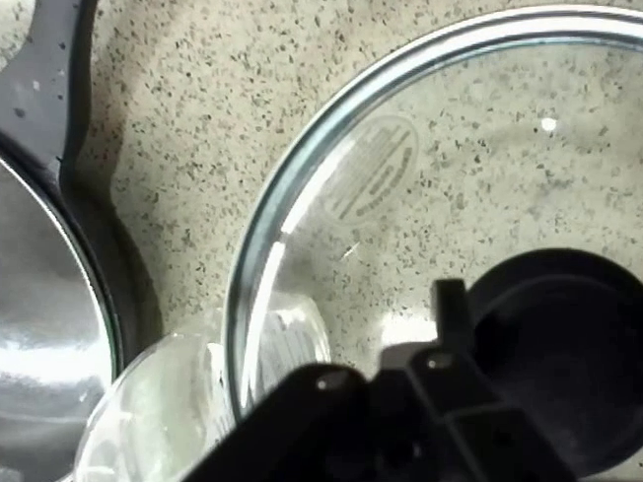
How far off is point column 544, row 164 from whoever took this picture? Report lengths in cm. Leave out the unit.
37
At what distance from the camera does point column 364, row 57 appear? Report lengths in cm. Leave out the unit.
39
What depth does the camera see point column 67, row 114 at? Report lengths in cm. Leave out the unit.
40
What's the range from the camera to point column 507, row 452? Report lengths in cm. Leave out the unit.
9
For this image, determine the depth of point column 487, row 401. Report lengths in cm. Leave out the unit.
11
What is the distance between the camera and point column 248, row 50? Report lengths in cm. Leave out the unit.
42
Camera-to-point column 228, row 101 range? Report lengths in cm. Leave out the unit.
43
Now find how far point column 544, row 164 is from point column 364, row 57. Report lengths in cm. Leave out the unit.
11
